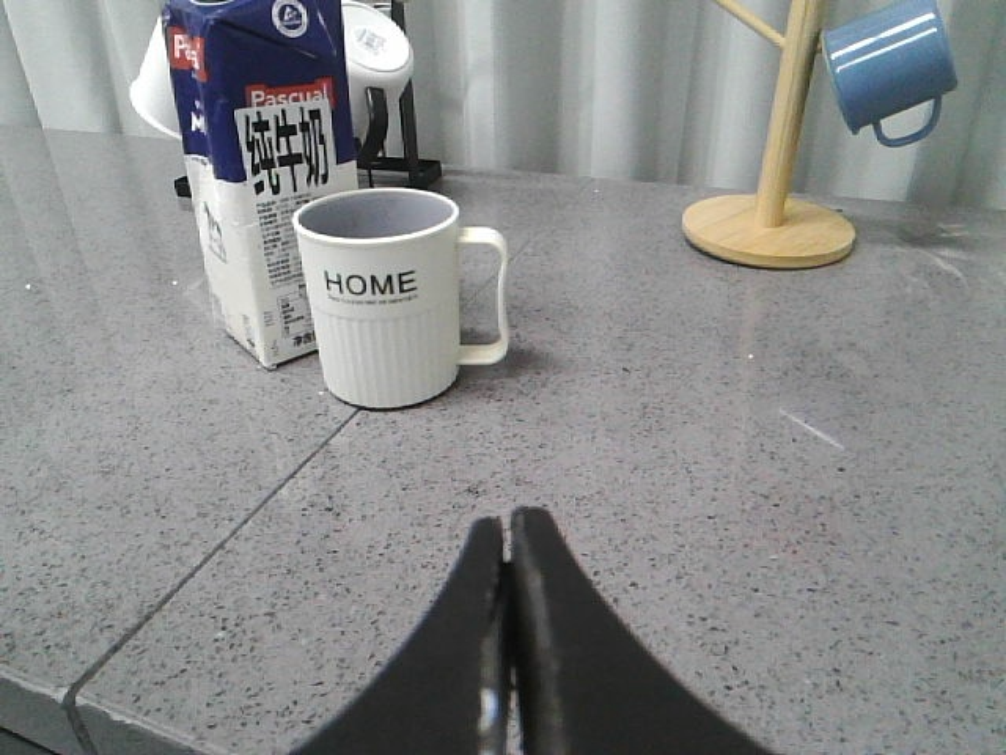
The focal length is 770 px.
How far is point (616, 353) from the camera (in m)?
0.457
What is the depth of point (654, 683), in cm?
7.1
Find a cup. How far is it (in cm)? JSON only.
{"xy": [379, 247], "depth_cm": 35.6}
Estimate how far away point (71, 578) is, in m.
0.309
